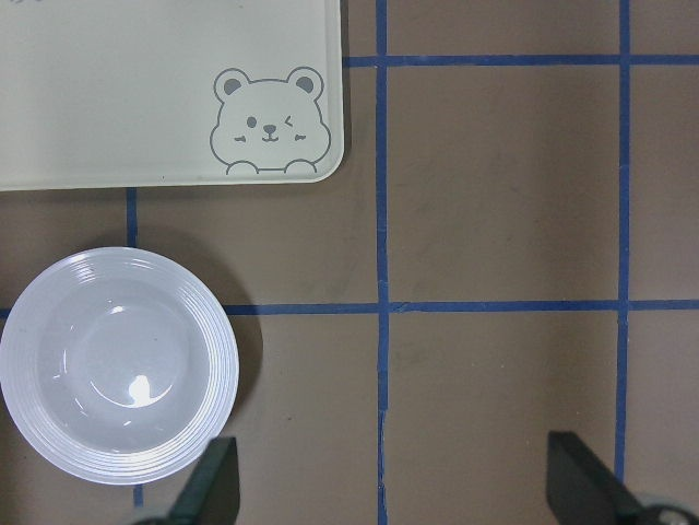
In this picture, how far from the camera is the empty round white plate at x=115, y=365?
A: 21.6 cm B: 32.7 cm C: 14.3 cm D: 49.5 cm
D
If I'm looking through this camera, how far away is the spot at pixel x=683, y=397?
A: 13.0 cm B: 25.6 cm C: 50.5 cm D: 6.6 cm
C
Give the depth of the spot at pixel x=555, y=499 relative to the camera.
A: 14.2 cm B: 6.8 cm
A
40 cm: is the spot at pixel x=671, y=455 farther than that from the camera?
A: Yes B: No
A
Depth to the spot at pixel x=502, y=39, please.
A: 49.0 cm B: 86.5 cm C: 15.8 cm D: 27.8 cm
A
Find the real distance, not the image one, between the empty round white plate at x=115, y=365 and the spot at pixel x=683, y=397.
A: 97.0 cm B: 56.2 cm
B
